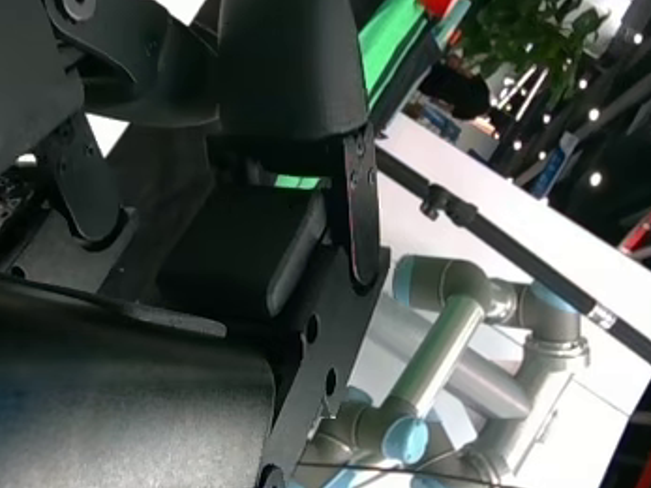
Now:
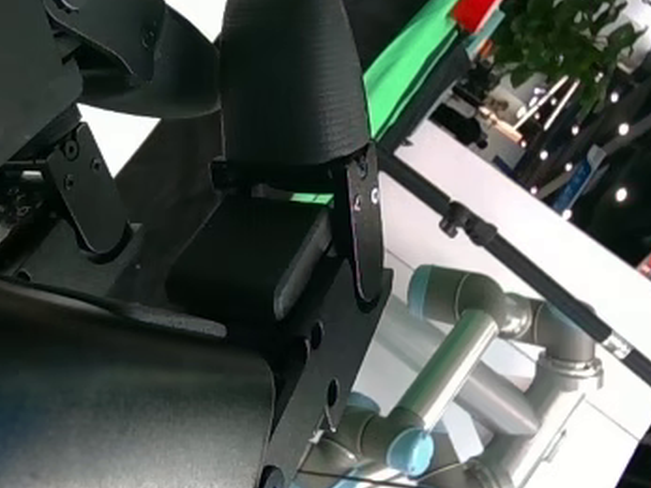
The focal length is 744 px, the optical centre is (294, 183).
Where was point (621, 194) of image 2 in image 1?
[596, 178]
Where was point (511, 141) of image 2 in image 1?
[484, 134]
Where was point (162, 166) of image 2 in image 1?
[139, 167]
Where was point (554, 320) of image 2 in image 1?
[538, 301]
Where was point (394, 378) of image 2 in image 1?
[384, 369]
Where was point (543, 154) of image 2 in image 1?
[516, 145]
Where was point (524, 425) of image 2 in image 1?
[515, 408]
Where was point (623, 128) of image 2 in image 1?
[594, 113]
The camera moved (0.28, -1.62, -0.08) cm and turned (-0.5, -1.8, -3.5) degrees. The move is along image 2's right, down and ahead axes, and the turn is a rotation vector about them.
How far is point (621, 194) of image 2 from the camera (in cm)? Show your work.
Same point in image 1: (596, 178)
Lens distortion: small
Without the rotation = (596, 178) rotated by (0.5, 1.8, 3.5) degrees = (624, 191)
Parallax in x = 624 − 621 = 3 px, too small to triangulate
Depth by eye ≈ 460.2 cm
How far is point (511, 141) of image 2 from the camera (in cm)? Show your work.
Same point in image 1: (484, 134)
Lens distortion: small
Without the rotation = (484, 134) rotated by (0.5, 1.8, 3.5) degrees = (512, 140)
Parallax in x = 512 − 511 = 1 px, too small to triangulate
Depth by eye ≈ 453.8 cm
